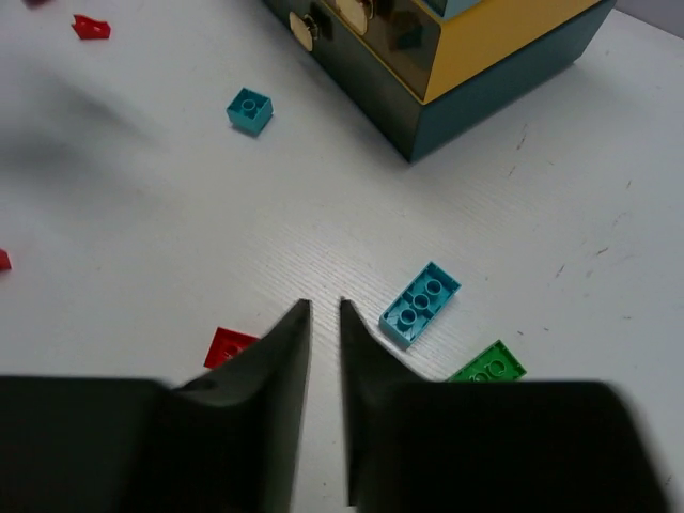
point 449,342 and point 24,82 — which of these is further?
point 24,82

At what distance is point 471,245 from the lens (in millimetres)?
369

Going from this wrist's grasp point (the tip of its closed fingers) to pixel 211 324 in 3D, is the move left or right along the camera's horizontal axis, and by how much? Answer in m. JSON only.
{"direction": "left", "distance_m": 0.102}

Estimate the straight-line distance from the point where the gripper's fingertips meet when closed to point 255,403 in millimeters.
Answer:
88

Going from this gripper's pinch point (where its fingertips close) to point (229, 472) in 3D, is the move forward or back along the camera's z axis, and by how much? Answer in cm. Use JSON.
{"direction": "back", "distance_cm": 9.3}

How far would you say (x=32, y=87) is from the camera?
0.439 m

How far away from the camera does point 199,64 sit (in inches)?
17.61

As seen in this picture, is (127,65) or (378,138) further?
(127,65)

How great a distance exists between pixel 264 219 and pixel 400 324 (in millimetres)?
154

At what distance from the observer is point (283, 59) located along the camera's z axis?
448 mm

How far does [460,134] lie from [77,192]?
1.221ft

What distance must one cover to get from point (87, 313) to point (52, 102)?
0.794ft

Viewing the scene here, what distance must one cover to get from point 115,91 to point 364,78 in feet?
0.873

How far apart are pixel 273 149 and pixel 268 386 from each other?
362 millimetres

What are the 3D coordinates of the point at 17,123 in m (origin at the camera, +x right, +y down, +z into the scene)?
(-0.332, -0.142, 0.423)

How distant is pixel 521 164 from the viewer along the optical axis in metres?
0.399

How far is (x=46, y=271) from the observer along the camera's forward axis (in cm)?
36.4

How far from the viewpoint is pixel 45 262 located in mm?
367

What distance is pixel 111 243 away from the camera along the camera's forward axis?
1.226 ft

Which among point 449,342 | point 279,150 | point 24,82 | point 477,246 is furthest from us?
point 24,82

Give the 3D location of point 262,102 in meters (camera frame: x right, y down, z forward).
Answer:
(-0.078, -0.157, 0.409)

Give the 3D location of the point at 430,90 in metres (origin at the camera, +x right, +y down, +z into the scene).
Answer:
(0.064, -0.126, 0.305)

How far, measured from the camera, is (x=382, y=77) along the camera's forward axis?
1.142 feet

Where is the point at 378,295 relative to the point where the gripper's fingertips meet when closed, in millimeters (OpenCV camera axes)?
(37, 11, 204)

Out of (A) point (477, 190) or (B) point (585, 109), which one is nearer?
(A) point (477, 190)

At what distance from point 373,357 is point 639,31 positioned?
561 millimetres

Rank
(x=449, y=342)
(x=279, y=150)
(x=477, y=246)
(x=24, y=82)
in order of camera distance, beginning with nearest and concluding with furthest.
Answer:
(x=449, y=342) < (x=477, y=246) < (x=279, y=150) < (x=24, y=82)
